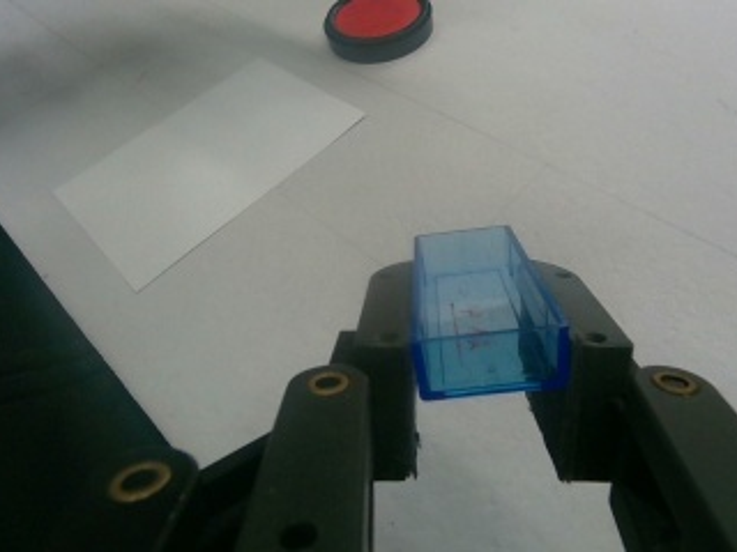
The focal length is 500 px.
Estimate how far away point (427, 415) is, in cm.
18.2
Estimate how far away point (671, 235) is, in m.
0.21
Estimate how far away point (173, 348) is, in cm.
21.2
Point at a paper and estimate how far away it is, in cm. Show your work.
Location: (162, 192)
Edge pixels: (95, 242), (304, 83)
Apparent size = √((304 - 95)² + (242 - 83)²) = 263 px
True size ≈ 14.5 cm
Depth = focal length × true size / apparent size = 500 × 14.5 / 263 = 27.6 cm
